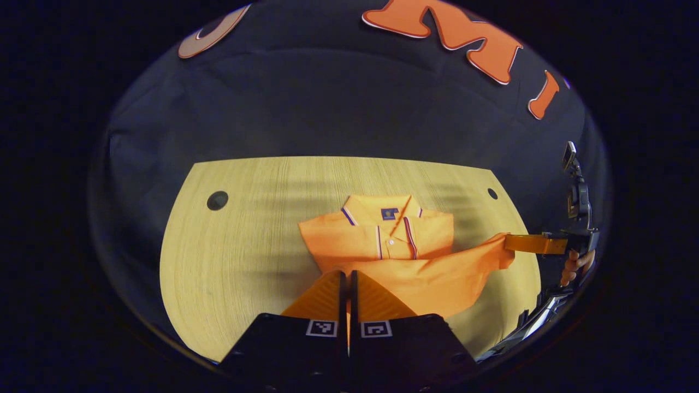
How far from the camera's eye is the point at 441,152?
49.8cm

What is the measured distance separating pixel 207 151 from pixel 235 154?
9.7cm

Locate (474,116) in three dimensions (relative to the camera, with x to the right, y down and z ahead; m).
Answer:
(0.350, -0.263, 0.342)

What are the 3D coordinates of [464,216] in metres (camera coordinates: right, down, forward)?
(0.324, 0.054, 0.410)

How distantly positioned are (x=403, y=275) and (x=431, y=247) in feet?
0.47

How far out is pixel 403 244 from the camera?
32.3 centimetres

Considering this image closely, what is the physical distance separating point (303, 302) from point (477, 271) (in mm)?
317

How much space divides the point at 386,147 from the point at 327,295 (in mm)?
451

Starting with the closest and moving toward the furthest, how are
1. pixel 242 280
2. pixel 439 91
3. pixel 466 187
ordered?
pixel 242 280, pixel 439 91, pixel 466 187

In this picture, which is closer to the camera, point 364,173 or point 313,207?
point 313,207

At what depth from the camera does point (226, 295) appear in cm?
20.2

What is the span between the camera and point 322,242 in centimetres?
30.5

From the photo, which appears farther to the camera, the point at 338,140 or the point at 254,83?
the point at 338,140

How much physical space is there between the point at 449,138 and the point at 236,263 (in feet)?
2.09

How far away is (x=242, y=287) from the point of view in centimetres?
22.3

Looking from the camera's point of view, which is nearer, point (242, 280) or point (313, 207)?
point (242, 280)

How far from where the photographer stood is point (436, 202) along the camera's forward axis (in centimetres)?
42.5

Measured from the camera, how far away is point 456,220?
15.52 inches

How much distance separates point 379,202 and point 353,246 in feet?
0.44

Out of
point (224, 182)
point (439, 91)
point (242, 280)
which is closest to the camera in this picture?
point (242, 280)

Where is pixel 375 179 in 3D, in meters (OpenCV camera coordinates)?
(0.067, -0.057, 0.440)

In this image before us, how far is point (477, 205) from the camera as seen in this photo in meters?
0.45

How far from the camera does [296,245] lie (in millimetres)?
296
